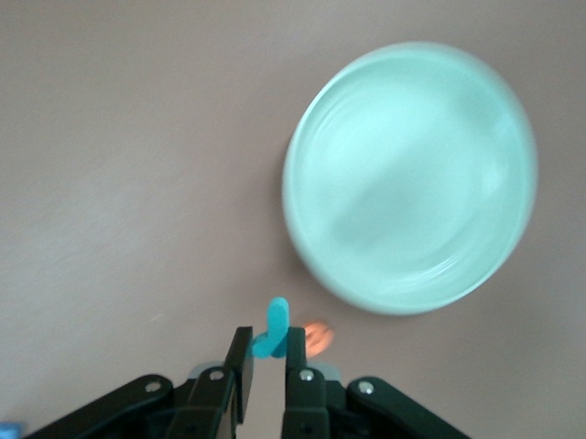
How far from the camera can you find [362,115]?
27.6cm

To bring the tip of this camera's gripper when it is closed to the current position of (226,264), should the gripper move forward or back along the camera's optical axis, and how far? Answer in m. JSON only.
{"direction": "forward", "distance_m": 0.114}

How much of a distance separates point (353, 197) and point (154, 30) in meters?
0.193

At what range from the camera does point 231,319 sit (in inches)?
11.13

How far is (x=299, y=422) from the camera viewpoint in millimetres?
90

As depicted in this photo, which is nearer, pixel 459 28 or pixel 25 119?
pixel 25 119

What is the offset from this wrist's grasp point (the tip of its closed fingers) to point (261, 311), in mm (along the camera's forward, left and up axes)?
(122, 16, -13)

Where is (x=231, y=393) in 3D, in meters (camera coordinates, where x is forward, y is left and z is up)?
(0.112, 0.020, -0.055)

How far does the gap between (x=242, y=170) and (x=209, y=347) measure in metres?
0.143

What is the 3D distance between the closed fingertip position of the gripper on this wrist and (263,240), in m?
0.125

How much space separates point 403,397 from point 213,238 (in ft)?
0.650

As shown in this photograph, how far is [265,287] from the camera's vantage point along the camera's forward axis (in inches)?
11.19

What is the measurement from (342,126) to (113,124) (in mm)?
171

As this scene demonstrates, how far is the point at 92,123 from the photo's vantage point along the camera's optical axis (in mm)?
255

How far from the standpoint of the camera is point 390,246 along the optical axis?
29.1 centimetres

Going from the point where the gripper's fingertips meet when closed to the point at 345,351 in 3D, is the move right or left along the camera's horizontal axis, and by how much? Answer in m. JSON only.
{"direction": "right", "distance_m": 0.054}

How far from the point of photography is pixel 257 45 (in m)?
0.266

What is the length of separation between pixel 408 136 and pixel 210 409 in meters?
0.251

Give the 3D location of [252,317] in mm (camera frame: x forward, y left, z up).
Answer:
(285, 35, -78)

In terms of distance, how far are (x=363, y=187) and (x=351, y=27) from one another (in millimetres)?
124

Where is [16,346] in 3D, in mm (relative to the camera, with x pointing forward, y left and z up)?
(261, 207, -93)

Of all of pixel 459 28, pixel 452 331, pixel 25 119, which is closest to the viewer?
pixel 25 119

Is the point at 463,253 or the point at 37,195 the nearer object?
the point at 37,195

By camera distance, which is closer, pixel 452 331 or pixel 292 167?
pixel 292 167

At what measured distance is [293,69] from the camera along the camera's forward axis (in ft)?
0.889

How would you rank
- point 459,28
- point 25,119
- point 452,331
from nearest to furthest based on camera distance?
point 25,119
point 459,28
point 452,331

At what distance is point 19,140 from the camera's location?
249mm
